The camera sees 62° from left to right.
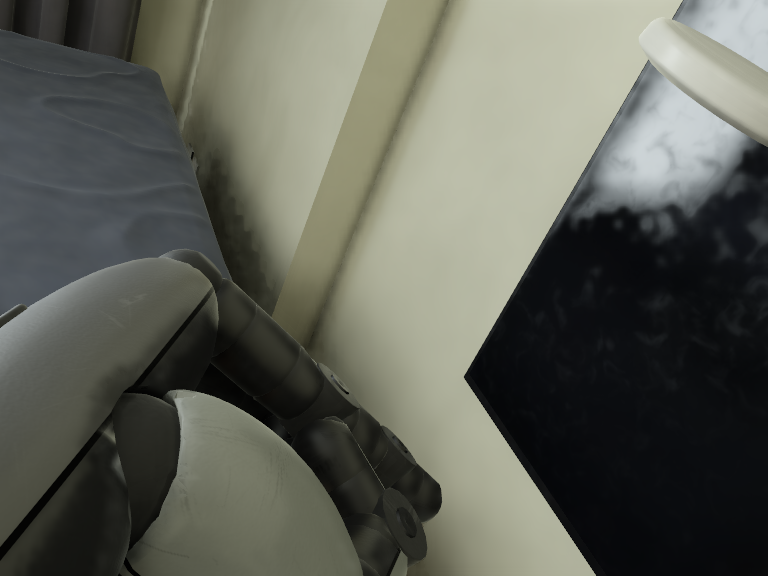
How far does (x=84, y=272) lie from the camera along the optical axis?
1056mm

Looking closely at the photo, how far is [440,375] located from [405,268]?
0.831ft

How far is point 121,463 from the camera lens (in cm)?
7.0

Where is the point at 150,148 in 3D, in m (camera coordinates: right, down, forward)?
(-0.552, -0.330, 1.509)

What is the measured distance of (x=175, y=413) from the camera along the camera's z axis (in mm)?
79

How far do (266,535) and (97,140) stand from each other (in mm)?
1568

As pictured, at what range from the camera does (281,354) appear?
124 millimetres

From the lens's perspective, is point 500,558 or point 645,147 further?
point 500,558

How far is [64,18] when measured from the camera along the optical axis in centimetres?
215.7

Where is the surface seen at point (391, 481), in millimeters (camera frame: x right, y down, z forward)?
(2, 42, 140)

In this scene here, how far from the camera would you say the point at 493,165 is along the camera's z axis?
112.5 centimetres

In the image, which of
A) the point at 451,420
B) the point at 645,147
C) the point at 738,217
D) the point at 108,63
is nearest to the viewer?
the point at 738,217

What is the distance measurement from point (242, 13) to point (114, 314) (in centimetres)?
217.6

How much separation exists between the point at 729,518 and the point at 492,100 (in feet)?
2.512

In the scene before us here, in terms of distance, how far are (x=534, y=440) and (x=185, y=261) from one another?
86.1 centimetres

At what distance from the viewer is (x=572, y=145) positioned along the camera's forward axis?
3.186ft

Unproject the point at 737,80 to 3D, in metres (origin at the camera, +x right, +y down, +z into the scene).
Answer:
(0.230, -0.135, 0.414)

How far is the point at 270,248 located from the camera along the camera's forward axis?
165.4 cm

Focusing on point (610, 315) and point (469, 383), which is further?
point (469, 383)

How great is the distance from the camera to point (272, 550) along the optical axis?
75mm

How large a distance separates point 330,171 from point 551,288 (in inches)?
26.62

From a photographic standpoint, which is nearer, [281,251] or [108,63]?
[281,251]

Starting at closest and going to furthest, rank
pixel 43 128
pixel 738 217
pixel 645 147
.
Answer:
1. pixel 738 217
2. pixel 645 147
3. pixel 43 128
